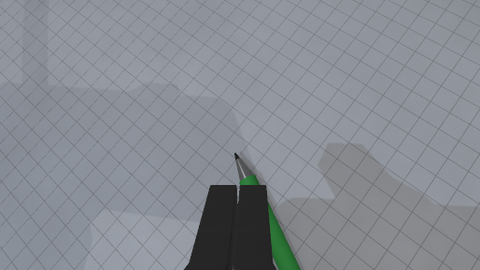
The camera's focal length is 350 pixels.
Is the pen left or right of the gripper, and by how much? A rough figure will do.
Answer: 16 millimeters right
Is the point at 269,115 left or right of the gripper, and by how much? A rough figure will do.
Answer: 11 millimeters right
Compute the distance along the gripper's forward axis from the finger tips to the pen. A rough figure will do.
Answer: 35 millimeters
